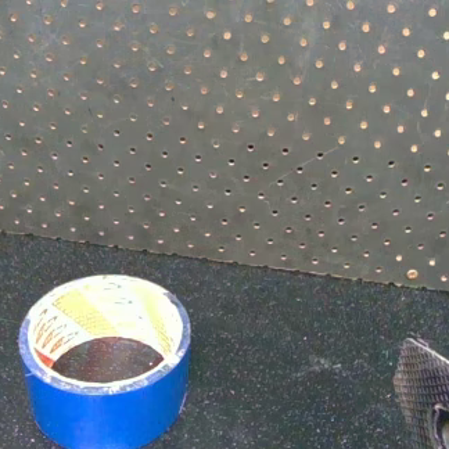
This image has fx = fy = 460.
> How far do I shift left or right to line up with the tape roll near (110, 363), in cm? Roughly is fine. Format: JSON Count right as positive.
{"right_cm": -5}
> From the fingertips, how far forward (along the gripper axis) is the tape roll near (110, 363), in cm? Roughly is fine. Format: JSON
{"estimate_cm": 12}
